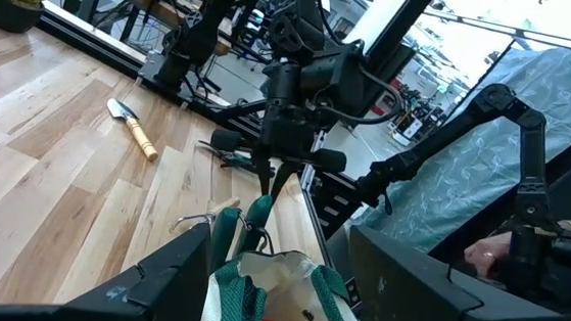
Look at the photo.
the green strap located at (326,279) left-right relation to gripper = right
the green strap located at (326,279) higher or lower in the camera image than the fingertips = lower
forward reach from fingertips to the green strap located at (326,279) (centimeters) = 13
